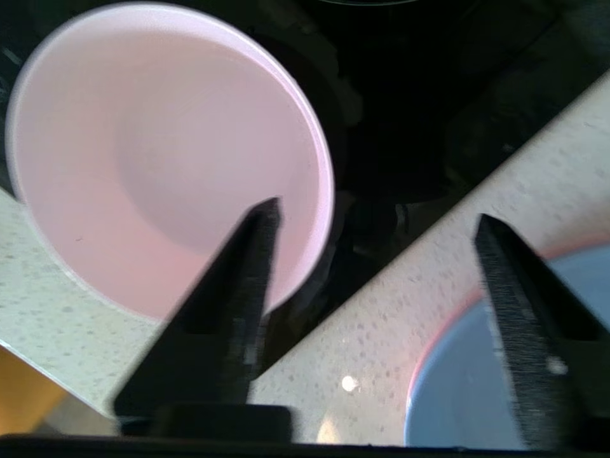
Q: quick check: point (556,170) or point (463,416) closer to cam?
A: Should be point (556,170).
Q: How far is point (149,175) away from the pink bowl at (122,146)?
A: About 17 millimetres.
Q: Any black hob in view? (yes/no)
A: Yes
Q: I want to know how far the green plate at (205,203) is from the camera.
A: This photo doesn't show any green plate.
